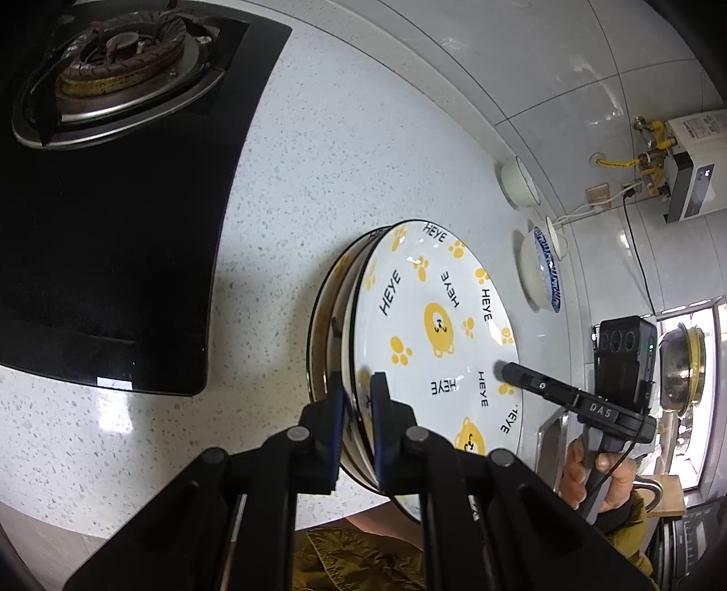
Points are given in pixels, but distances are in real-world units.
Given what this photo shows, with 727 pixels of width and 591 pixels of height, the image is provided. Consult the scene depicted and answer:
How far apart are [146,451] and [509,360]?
329 mm

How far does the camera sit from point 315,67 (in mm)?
239

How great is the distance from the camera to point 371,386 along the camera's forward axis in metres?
0.12

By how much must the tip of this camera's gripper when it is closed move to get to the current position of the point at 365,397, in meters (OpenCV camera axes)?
(0.003, 0.011, 0.004)

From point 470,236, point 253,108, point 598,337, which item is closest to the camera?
point 253,108

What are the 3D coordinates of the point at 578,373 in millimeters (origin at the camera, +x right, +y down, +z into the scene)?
(801, 247, 771)

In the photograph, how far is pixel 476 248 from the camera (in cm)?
37.2

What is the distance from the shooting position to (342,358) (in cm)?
13.6

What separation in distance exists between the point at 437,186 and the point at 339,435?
1.104 ft

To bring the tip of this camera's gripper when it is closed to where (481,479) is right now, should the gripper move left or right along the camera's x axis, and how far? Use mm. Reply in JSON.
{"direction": "right", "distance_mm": 41}

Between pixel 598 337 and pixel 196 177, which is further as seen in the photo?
pixel 598 337

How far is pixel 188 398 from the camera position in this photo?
0.446 ft

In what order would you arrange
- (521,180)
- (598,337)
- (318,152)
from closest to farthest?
(318,152) < (521,180) < (598,337)

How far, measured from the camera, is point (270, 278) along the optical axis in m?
0.18

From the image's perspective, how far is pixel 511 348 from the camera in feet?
0.90

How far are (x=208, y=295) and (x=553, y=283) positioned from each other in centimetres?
66.0

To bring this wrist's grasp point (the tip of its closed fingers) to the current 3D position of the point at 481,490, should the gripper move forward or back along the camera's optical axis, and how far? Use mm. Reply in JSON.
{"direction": "back", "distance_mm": 58}

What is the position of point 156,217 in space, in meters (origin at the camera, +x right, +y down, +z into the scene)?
(-0.121, -0.052, 0.127)

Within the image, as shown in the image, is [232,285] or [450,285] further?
[450,285]

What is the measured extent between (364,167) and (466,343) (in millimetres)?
204

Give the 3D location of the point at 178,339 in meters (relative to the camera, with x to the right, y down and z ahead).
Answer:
(-0.101, 0.019, 0.131)

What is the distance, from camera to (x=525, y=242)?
0.47 metres

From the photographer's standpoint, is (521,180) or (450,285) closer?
(450,285)

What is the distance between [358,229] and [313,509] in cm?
23.0

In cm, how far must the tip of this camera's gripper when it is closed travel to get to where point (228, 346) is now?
8.5

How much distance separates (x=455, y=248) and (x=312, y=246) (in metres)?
0.14

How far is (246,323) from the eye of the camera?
166 millimetres
